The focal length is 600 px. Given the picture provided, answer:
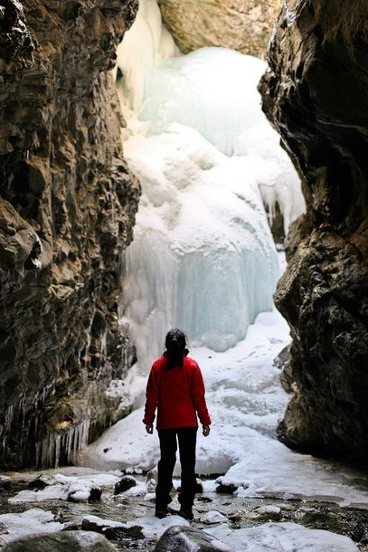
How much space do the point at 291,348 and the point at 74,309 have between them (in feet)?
9.83

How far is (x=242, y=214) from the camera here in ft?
47.4

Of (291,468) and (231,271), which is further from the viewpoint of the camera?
(231,271)

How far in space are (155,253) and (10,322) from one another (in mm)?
6575

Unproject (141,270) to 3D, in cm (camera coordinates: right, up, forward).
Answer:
(-85, 12, 1189)

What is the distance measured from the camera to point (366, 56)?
4.69m

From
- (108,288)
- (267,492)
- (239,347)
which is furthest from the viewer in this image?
(239,347)

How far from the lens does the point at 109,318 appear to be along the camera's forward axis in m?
10.1

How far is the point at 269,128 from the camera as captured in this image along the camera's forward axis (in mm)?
16411

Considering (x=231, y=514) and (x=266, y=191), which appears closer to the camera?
(x=231, y=514)

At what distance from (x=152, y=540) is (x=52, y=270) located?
3765 millimetres

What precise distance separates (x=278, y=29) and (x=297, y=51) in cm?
145

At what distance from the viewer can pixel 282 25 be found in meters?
7.03

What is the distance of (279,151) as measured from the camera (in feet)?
52.4

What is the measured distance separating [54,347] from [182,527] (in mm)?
4633

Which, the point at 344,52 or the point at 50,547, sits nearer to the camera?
the point at 50,547

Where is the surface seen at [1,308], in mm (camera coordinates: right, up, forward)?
(-1725, -303, 5614)

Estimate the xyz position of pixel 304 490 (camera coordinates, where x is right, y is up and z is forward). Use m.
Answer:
(1.13, -2.01, 5.65)

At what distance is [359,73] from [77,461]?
6387mm

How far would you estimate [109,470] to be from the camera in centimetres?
824

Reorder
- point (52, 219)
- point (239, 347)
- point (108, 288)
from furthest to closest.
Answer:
1. point (239, 347)
2. point (108, 288)
3. point (52, 219)

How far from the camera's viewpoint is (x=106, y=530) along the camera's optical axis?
3525mm

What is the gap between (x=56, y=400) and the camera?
27.6 ft
